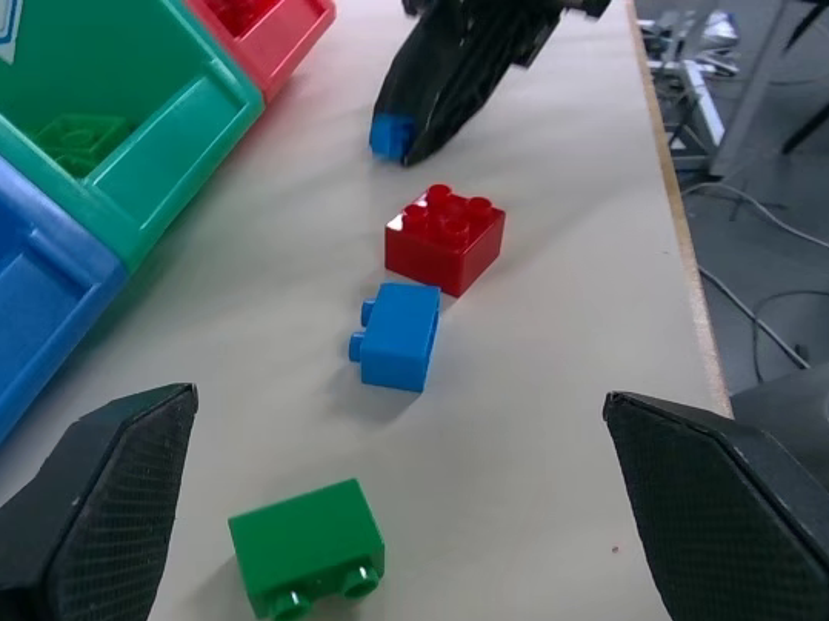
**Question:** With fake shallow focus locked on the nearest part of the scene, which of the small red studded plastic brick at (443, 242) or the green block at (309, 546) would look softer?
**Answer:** The small red studded plastic brick

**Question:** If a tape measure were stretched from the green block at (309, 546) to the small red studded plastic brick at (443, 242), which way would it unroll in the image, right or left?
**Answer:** Right

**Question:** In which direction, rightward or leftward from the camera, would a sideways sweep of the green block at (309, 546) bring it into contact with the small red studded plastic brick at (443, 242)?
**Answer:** Rightward

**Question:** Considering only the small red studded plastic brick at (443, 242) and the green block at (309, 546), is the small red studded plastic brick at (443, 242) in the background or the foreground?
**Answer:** The background

